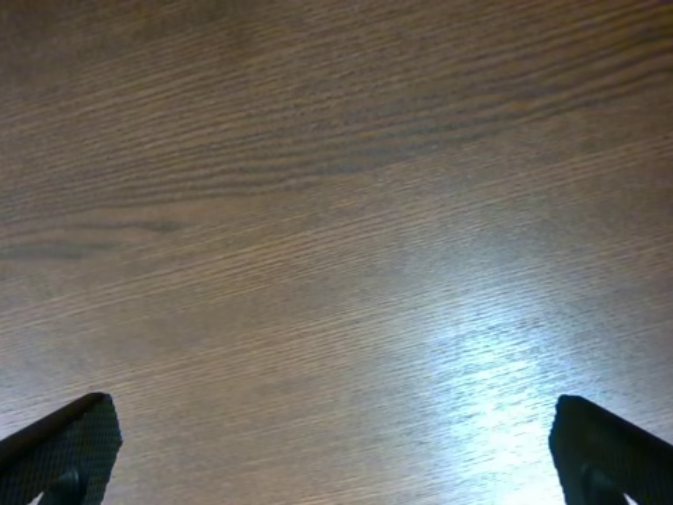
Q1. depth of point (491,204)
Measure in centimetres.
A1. 23.3

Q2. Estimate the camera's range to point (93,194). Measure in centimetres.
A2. 22.5

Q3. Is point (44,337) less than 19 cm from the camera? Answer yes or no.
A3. no

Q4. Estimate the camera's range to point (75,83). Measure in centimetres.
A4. 21.1

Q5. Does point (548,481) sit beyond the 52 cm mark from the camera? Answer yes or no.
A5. no

